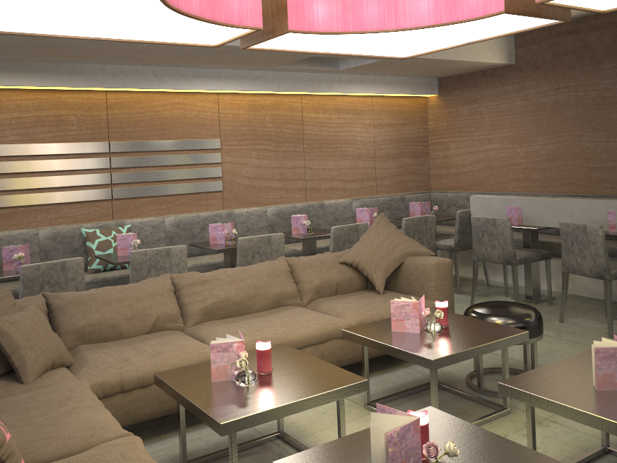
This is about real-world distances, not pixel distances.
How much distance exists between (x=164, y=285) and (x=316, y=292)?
99cm

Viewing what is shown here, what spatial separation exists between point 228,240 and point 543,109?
3.46 metres

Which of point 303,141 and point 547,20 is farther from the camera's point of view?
point 303,141

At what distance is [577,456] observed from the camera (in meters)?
2.77

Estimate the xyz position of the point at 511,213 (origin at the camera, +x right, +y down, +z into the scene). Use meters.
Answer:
(1.75, -0.16, 5.43)

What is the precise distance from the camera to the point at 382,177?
7139 mm

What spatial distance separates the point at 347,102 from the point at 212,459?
4692 mm

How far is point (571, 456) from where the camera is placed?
9.08ft

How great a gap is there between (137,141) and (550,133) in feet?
13.0

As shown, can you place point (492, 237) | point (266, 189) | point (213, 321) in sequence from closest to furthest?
1. point (213, 321)
2. point (492, 237)
3. point (266, 189)

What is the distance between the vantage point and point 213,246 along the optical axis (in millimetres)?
4919

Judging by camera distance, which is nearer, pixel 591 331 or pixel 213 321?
pixel 213 321

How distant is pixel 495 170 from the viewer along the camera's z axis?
22.1ft

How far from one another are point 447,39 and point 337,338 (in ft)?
5.71

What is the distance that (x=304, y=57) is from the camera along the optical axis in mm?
5283

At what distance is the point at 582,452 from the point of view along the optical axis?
2.79 m

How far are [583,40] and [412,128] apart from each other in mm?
2174

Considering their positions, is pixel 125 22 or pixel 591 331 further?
pixel 591 331

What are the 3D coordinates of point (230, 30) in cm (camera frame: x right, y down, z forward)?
(-35, -90, 273)

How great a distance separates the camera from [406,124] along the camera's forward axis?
7291 millimetres

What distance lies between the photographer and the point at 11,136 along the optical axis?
4.94 m

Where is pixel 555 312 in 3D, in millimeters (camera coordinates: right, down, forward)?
(1952, 631, 5066)

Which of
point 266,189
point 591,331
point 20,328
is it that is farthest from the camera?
point 266,189
